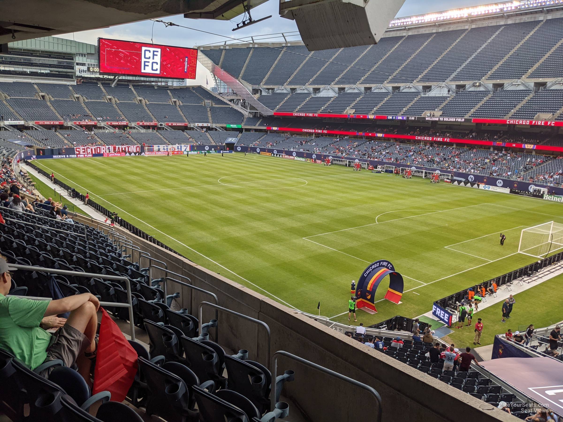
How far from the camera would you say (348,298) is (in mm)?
19688

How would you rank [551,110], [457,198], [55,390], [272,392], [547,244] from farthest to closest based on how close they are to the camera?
1. [551,110]
2. [457,198]
3. [547,244]
4. [272,392]
5. [55,390]

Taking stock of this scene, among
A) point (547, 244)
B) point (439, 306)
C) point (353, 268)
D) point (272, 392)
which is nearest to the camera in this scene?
point (272, 392)

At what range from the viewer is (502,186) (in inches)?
1925

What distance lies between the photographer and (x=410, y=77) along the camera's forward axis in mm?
74062

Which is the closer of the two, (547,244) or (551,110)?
(547,244)

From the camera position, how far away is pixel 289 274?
864 inches

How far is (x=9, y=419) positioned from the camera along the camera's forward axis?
12.8 ft

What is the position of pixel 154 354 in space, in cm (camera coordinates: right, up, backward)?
(-177, -200, -558)

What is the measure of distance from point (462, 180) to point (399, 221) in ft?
80.0

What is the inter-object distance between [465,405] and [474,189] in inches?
2026

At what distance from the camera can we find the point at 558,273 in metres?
23.9

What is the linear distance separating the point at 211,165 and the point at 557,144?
4716cm

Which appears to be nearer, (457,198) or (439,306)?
(439,306)

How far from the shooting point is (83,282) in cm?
786

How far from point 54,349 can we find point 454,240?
28.7m

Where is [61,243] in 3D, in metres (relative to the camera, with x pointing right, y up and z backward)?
(-6.13, -0.90, -11.19)

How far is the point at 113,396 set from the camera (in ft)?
14.1

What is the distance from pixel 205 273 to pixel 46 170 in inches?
1935

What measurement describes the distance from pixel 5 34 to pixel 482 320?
2051 centimetres

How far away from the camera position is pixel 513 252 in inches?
1061

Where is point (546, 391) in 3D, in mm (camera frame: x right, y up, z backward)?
(6437, -4393, -9734)

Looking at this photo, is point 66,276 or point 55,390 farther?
point 66,276
